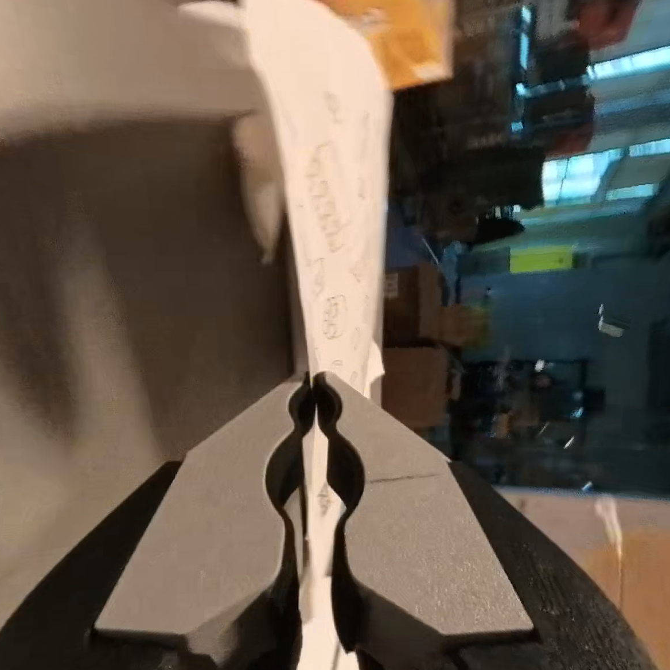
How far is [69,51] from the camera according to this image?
0.138 m

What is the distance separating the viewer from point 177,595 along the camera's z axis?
0.062 metres

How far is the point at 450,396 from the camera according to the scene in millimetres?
3557

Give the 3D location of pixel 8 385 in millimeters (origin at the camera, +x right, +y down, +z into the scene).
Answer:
(-80, 14, 109)

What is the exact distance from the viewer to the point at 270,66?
0.131 m

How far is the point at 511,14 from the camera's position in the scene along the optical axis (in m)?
3.334

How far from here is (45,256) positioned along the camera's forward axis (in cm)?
12.3

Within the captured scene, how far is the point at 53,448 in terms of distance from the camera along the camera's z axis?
0.118 metres

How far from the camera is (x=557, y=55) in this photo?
145.22 inches

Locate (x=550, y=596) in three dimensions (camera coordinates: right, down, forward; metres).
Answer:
(0.032, 0.040, 0.064)

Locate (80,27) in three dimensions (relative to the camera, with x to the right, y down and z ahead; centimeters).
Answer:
(-7.0, -8.0, 14.2)

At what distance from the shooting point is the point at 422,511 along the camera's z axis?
0.263 feet
